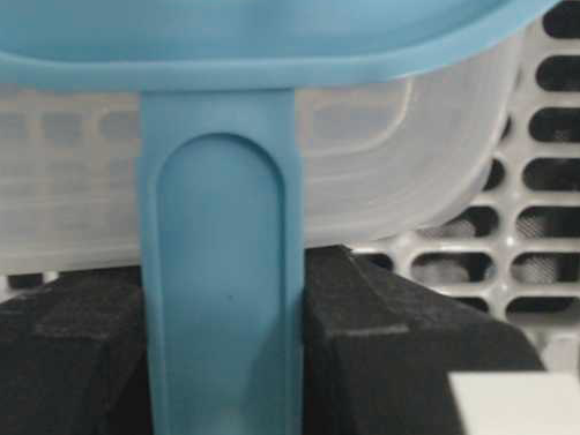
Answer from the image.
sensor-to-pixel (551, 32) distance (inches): 7.5
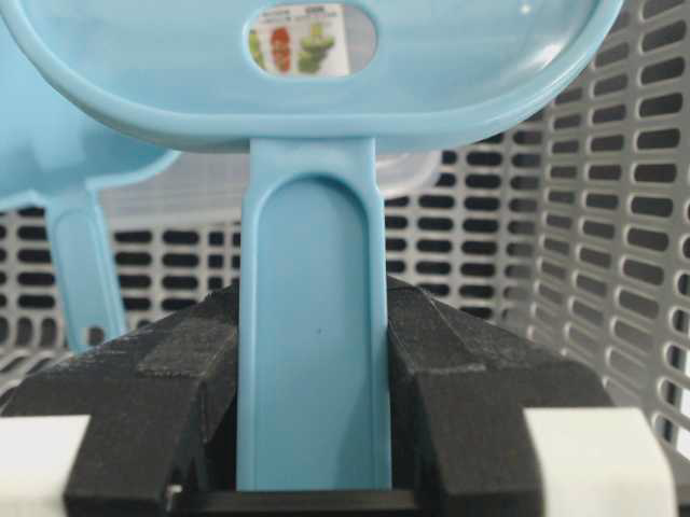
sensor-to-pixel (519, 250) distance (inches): 17.3
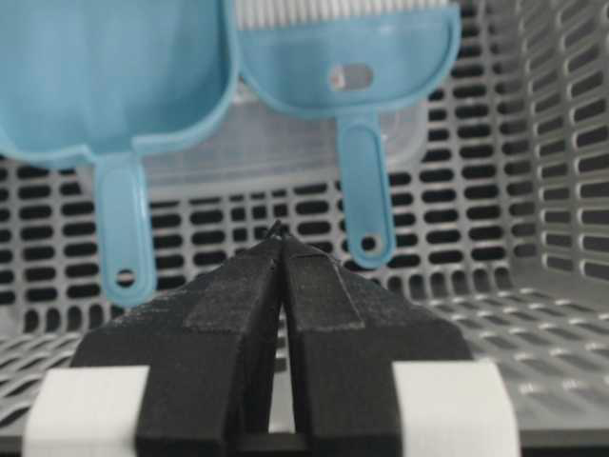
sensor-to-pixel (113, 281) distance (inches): 12.0
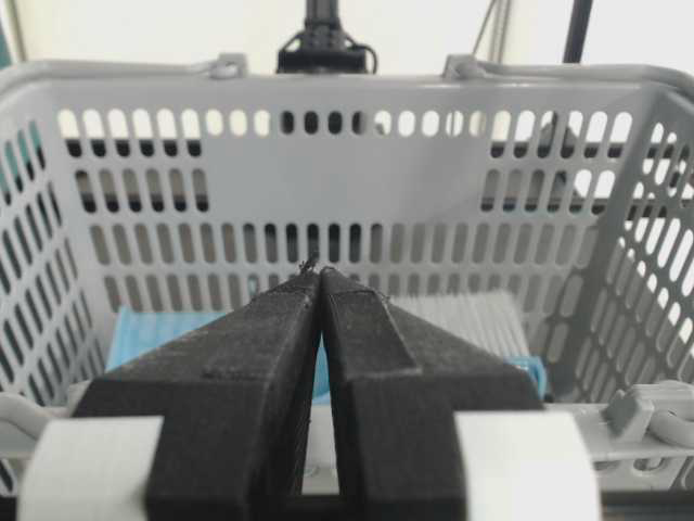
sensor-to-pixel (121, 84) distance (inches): 16.5
